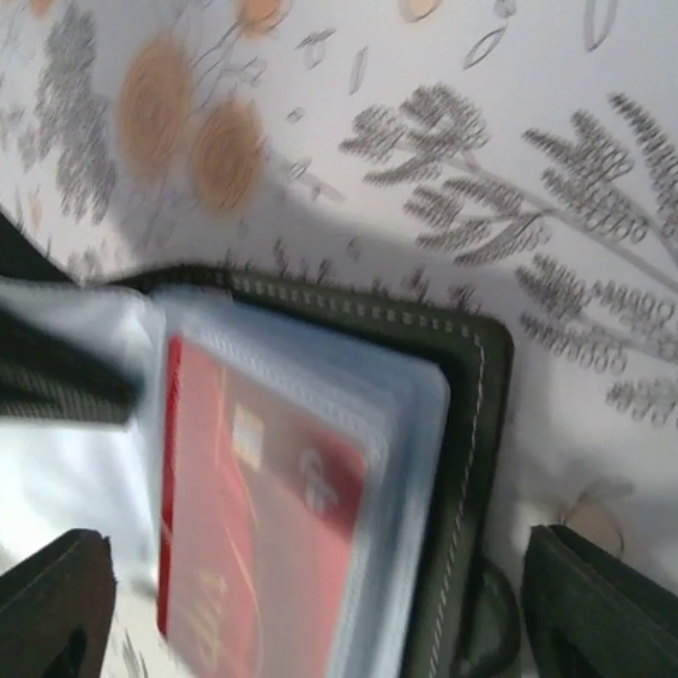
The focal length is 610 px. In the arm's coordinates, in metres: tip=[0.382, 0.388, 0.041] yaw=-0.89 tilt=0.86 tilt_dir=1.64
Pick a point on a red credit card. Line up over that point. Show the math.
Red credit card: pixel (266, 469)
Going straight down, the gripper lands at: (346, 552)
Gap right in the picture ~ -0.018 m
Gap up in the picture ~ 0.012 m
Picture right, in the arm's axes = (cos(yaw), sin(yaw)) = (cos(-0.89), sin(-0.89)) = (0.629, -0.777)
Picture up, in the arm's axes = (-sin(yaw), cos(yaw)) = (0.777, 0.629)
Move = gap right * picture right + gap up * picture up = -0.018 * (0.629, -0.777) + 0.012 * (0.777, 0.629) = (-0.002, 0.022) m
Target = tip + move = (0.382, 0.388) + (-0.002, 0.022) = (0.380, 0.410) m
Length of the move = sqrt((-0.002)**2 + 0.022**2) = 0.022 m
Lined up to begin with (within 0.02 m)? 0.022 >= 0.02, so no
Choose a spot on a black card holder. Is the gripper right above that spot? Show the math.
Black card holder: pixel (456, 646)
Going straight down, the gripper lands at: (346, 552)
Gap right in the picture ~ 0.008 m
Gap up in the picture ~ -0.020 m
Picture right, in the arm's axes = (cos(yaw), sin(yaw)) = (cos(-0.89), sin(-0.89)) = (0.629, -0.777)
Picture up, in the arm's axes = (-sin(yaw), cos(yaw)) = (0.777, 0.629)
Move = gap right * picture right + gap up * picture up = 0.008 * (0.629, -0.777) + (-0.020) * (0.777, 0.629) = (-0.011, -0.019) m
Target = tip + move = (0.382, 0.388) + (-0.011, -0.019) = (0.371, 0.369) m
Length of the move = sqrt((-0.011)**2 + (-0.019)**2) = 0.022 m
Lined up (within 0.02 m)? 0.022 >= 0.02, so no
